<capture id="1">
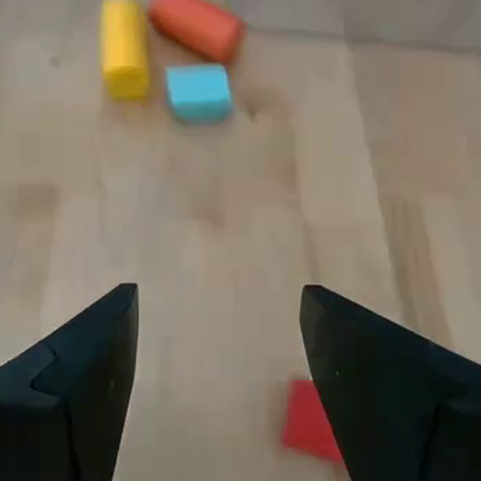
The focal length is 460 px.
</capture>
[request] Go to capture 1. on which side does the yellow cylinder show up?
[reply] Left
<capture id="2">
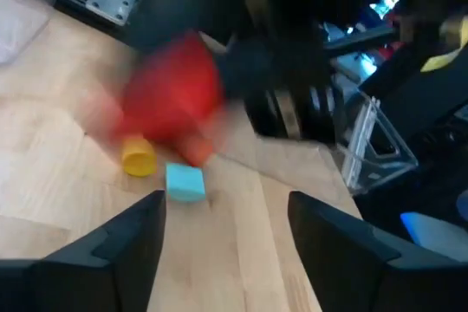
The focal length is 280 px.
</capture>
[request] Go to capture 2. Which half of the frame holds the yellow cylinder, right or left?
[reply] Left
